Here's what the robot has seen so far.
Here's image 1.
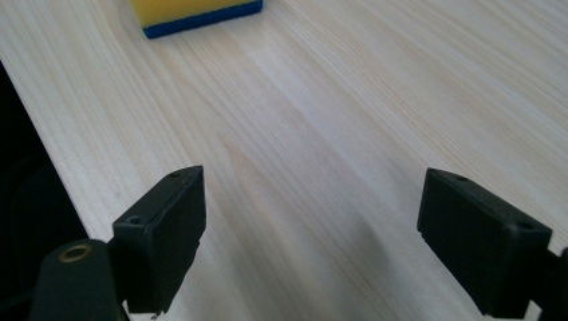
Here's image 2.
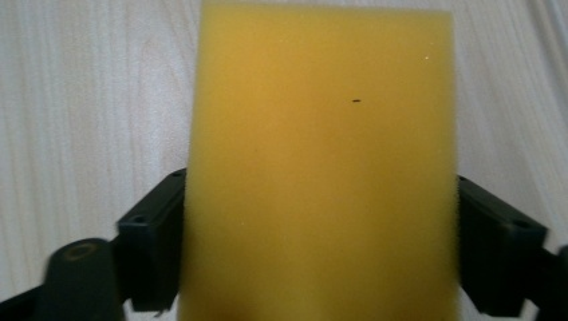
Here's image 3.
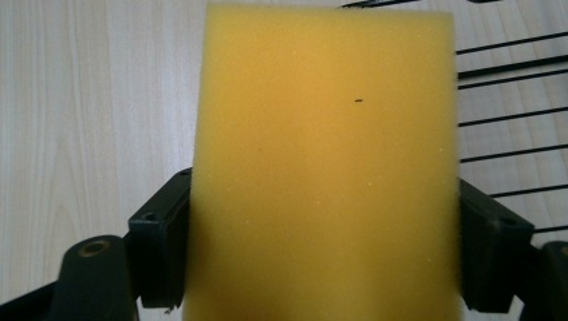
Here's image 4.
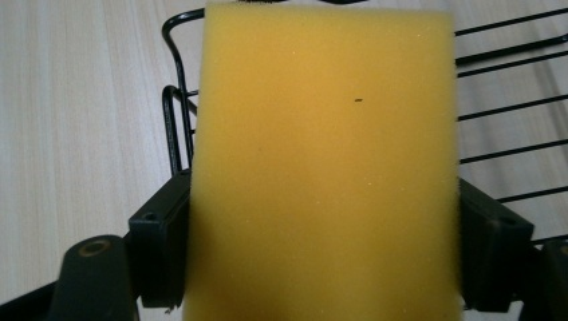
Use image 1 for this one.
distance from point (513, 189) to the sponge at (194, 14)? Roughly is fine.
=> distance from point (513, 189) to the sponge at (194, 14) is roughly 0.18 m
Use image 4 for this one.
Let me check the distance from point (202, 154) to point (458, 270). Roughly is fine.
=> The Euclidean distance from point (202, 154) to point (458, 270) measures 0.07 m.
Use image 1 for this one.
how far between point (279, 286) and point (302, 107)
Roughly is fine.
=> The distance from point (279, 286) to point (302, 107) is 0.08 m.
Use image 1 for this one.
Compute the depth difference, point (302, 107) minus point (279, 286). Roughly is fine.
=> Compared with point (279, 286), point (302, 107) is farther from the lens by 0.03 m.
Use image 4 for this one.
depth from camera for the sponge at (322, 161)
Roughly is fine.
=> From where the picture was taken, the sponge at (322, 161) is about 0.07 m away.
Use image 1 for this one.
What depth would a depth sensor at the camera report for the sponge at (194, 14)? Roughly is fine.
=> From the lens, the sponge at (194, 14) is about 0.16 m away.
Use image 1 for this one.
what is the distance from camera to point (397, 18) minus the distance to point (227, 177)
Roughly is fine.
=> The depth gap between point (227, 177) and the farther point (397, 18) is 0.04 m.
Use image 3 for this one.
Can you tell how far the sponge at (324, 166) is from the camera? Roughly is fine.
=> The z-distance from the camera to the sponge at (324, 166) is 0.07 m.
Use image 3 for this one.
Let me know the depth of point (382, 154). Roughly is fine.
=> The depth of point (382, 154) is 0.07 m.
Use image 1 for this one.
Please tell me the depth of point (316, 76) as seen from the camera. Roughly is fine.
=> The camera depth at point (316, 76) is 0.15 m.
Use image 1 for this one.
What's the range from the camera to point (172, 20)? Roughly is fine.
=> Measured from the camera, point (172, 20) is 0.15 m away.
